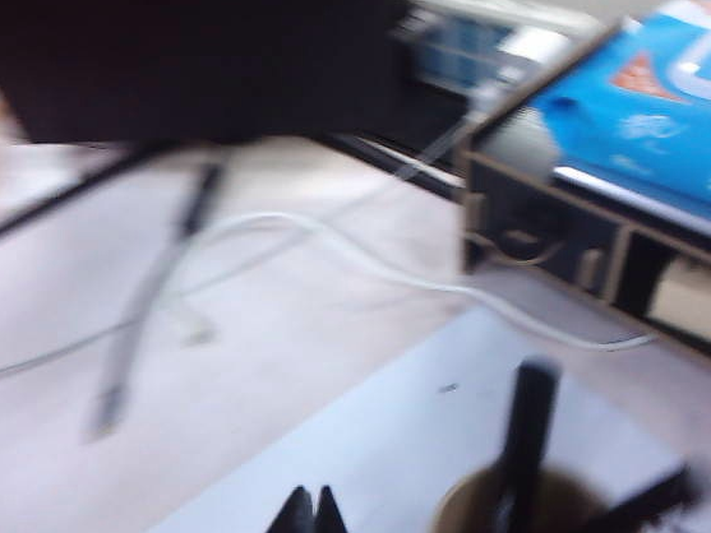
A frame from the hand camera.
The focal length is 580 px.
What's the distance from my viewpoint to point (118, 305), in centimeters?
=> 45
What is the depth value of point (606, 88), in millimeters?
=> 283
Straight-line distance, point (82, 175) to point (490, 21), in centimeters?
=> 42
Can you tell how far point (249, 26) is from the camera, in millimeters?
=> 445
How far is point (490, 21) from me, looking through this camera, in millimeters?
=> 534
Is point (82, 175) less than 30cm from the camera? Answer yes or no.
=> No
